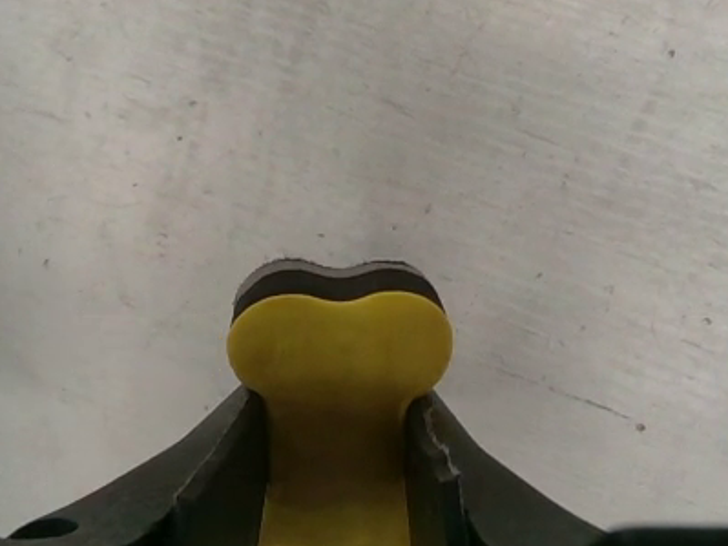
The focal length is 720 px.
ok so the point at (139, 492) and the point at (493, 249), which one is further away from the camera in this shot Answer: the point at (493, 249)
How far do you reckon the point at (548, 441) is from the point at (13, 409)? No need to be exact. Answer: 18 centimetres
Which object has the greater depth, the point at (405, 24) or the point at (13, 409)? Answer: the point at (13, 409)
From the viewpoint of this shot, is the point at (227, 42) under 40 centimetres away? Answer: yes
